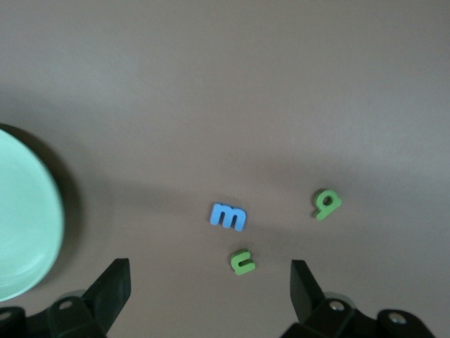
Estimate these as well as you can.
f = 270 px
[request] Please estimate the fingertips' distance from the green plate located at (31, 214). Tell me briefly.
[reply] About 24.2 cm.
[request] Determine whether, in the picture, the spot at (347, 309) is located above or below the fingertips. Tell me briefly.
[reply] The spot at (347, 309) appears below the fingertips in the picture.
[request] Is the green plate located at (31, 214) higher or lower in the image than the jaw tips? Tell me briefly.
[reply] The green plate located at (31, 214) is higher in the image.
